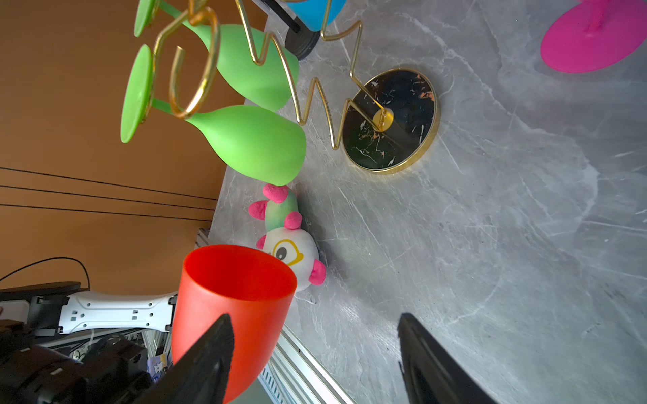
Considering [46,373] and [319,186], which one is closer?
[46,373]

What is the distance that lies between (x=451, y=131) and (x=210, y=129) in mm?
301

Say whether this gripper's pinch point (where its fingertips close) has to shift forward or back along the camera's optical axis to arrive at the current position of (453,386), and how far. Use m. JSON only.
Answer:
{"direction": "back", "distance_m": 0.035}

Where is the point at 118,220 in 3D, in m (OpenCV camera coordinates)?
(-0.535, 0.064, 0.614)

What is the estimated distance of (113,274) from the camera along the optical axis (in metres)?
0.641

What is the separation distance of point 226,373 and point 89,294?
552 mm

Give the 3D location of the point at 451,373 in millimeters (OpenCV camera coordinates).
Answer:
(37, 46, 62)

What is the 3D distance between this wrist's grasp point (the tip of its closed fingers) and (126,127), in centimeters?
20.8

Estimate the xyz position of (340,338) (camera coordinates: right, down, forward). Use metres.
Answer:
(0.040, 0.221, 0.373)

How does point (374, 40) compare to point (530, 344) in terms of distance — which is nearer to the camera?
point (530, 344)

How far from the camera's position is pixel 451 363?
6.7 centimetres

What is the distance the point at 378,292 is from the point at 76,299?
21.92 inches

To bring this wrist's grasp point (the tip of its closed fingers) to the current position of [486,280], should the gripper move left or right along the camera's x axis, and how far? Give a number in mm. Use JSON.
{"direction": "right", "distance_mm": 198}

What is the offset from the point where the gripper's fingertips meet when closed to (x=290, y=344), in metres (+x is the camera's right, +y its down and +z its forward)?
(-0.048, 0.220, 0.346)

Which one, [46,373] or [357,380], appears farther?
[357,380]

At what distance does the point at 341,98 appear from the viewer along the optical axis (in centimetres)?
44.6

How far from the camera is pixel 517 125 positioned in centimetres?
26.4

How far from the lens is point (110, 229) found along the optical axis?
1.995ft

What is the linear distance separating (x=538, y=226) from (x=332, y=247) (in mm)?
273

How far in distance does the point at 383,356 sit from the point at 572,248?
24.9cm

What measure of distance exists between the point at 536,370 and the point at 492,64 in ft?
1.072

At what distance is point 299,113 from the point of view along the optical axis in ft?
0.755

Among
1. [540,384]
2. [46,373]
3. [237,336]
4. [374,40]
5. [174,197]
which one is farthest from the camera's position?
[174,197]

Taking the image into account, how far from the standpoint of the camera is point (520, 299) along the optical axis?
0.792 ft

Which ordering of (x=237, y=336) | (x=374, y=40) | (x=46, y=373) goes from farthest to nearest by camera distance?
(x=374, y=40) > (x=46, y=373) > (x=237, y=336)

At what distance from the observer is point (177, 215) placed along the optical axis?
2.338 feet

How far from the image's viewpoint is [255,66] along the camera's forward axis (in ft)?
0.904
